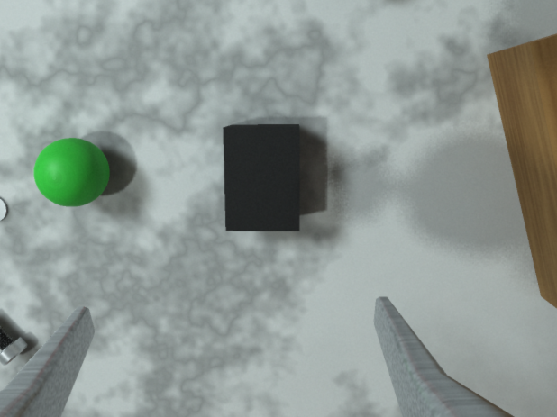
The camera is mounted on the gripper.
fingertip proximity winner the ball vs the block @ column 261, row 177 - the block
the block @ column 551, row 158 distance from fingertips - 193 millimeters
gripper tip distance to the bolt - 257 millimeters
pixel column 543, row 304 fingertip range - 254 millimeters
